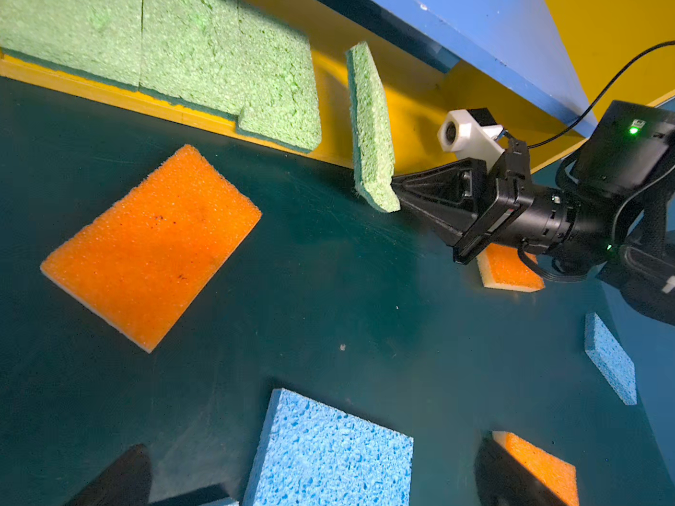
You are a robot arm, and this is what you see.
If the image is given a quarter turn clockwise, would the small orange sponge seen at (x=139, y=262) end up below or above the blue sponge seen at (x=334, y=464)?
above
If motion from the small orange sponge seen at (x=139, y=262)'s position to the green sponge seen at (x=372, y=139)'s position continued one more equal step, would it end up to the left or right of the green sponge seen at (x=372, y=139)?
right
